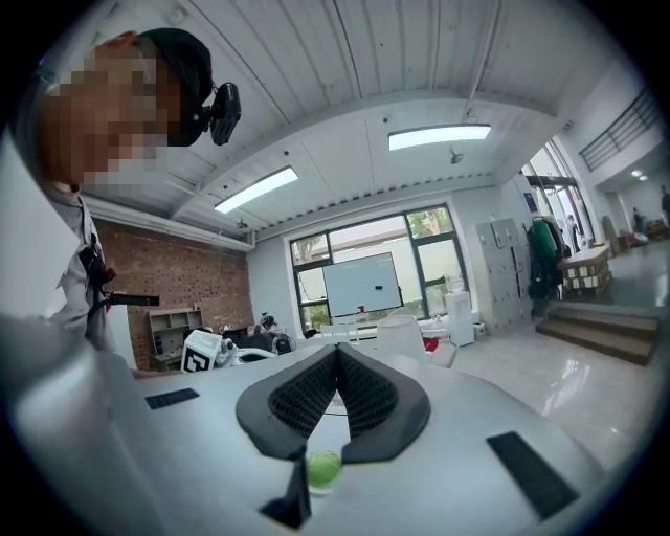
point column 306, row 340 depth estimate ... 3127mm.
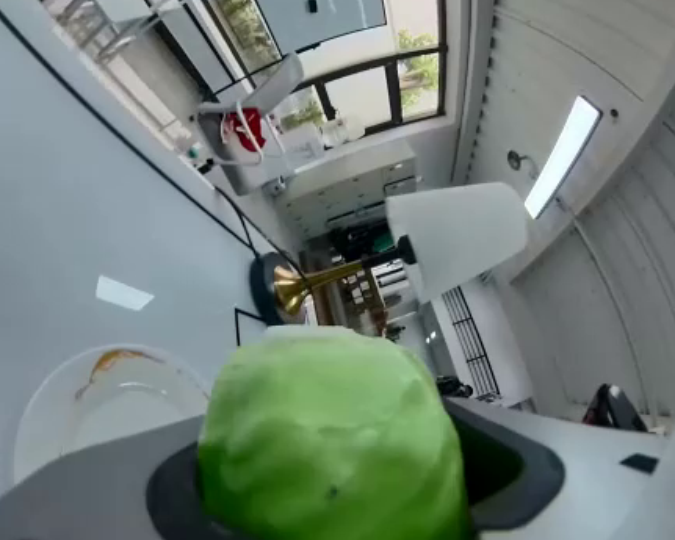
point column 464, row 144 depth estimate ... 2902mm.
